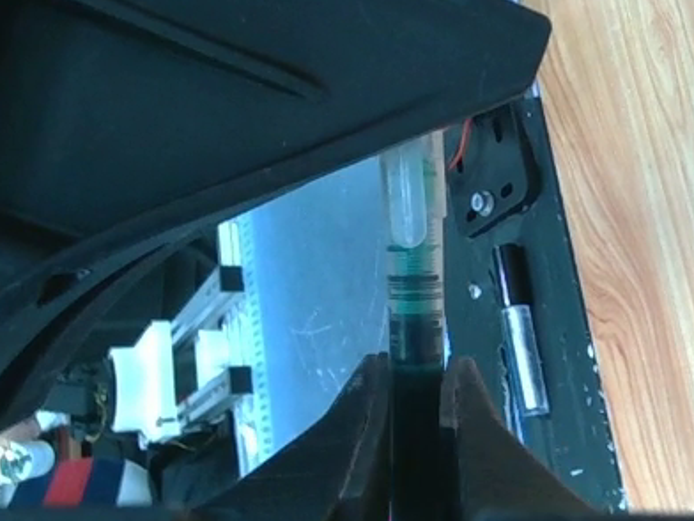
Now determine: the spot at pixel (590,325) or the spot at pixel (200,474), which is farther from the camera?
spot at pixel (200,474)
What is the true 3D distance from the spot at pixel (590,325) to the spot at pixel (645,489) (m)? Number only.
0.079
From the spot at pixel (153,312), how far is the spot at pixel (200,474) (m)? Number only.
0.233
